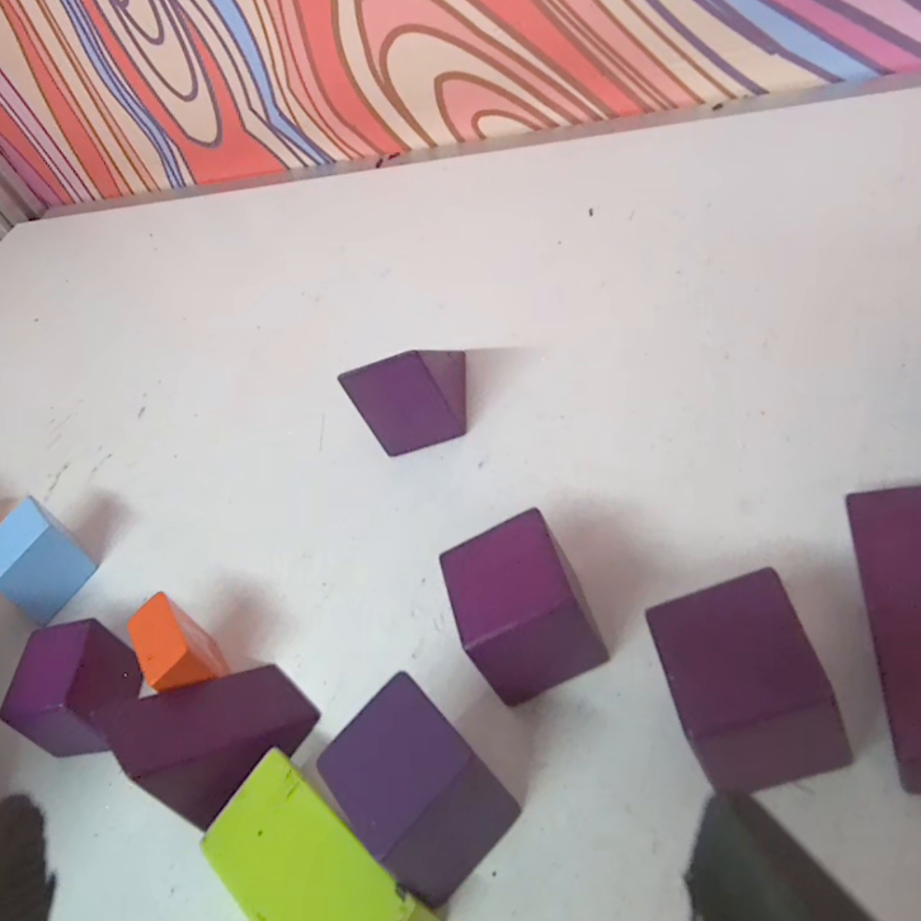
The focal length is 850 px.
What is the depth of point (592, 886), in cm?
19.0
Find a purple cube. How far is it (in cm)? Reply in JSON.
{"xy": [743, 671], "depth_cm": 17.5}
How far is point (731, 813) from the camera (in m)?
0.09
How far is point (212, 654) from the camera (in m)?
0.28
